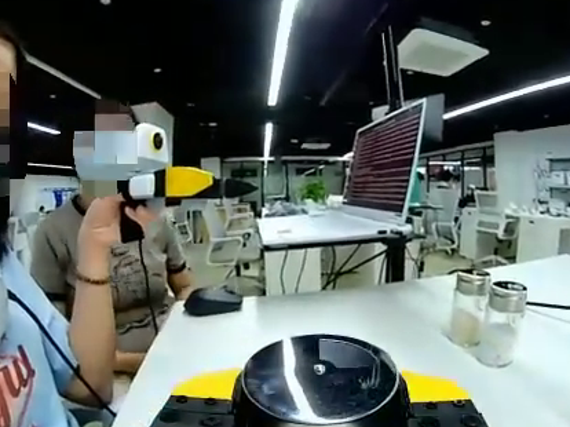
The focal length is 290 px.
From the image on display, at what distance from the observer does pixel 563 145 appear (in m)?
2.930

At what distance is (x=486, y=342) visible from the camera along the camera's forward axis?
229 mm

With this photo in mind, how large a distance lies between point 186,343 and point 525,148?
5.422m

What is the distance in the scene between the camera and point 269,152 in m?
5.120

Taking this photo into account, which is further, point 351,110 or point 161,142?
point 351,110

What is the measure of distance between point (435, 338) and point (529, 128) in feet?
17.366

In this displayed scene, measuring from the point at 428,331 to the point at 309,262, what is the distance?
161.2 cm

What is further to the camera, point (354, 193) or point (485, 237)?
point (485, 237)

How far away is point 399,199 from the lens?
488mm

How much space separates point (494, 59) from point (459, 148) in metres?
2.305

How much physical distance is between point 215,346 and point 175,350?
5.1 cm

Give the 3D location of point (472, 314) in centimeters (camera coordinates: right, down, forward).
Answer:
(21.6, 11.4, 27.0)

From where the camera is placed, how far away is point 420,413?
6.3 centimetres

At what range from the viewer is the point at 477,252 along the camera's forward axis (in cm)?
304.9

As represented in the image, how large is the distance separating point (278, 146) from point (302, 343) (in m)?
5.165

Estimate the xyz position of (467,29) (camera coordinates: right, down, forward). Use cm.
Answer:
(162.0, -182.0, 194.6)

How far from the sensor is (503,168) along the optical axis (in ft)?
13.088

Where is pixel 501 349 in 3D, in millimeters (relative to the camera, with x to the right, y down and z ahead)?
(221, 136, 213)

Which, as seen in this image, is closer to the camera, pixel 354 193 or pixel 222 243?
pixel 354 193

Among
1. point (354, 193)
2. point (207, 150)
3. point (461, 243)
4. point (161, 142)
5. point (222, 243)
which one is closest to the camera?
point (161, 142)

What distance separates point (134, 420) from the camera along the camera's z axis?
179mm

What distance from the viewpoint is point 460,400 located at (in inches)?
2.57

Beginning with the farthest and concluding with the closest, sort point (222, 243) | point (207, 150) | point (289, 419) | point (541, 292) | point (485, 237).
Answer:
point (207, 150), point (485, 237), point (222, 243), point (541, 292), point (289, 419)
